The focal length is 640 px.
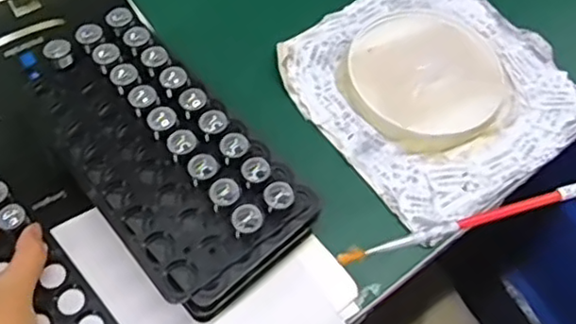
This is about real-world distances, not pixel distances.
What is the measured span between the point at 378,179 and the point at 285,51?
126 mm

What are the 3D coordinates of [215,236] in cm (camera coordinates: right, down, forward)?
(-4.3, 4.4, 38.1)

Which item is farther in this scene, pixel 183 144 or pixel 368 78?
pixel 368 78

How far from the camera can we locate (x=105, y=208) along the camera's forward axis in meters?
0.382

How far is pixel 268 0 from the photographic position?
540mm

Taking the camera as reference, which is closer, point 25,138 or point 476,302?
point 25,138

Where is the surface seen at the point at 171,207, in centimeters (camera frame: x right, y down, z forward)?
(-7.0, 2.7, 38.4)

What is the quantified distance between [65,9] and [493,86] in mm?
345

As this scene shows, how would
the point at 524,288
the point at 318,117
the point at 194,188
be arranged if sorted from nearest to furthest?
1. the point at 194,188
2. the point at 318,117
3. the point at 524,288

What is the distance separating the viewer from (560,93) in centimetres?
50.5

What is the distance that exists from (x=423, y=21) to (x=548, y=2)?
198 millimetres

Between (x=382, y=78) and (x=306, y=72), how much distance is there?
0.060 meters

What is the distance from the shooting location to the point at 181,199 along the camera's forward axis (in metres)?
0.386

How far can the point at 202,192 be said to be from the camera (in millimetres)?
387

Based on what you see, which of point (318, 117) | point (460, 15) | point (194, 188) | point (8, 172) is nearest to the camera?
point (194, 188)

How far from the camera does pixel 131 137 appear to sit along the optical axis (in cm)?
41.0

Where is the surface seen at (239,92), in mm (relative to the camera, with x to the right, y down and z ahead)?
(-38, -54, 492)

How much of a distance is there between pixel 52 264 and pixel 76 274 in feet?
0.058

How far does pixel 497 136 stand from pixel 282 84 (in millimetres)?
166

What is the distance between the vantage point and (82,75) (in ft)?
1.397

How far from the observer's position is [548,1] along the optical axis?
637 mm

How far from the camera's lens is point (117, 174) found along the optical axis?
0.399 metres
